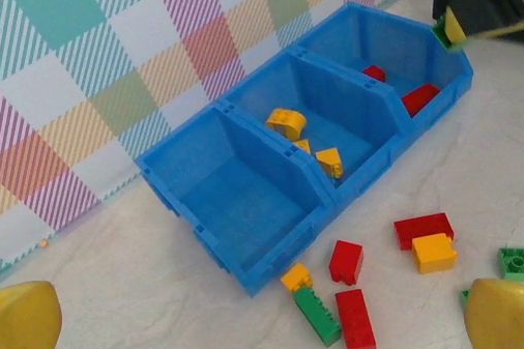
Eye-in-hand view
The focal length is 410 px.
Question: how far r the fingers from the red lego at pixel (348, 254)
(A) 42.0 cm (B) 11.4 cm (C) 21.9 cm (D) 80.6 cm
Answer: (A) 42.0 cm

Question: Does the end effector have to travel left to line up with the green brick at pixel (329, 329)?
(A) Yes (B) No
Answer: (B) No

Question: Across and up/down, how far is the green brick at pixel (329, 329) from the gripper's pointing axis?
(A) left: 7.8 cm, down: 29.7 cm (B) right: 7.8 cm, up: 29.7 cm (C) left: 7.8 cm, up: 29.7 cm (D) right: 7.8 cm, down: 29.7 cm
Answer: (D) right: 7.8 cm, down: 29.7 cm

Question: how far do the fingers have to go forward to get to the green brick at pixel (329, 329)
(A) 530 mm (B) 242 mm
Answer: (B) 242 mm

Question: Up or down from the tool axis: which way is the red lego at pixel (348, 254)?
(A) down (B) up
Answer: (A) down

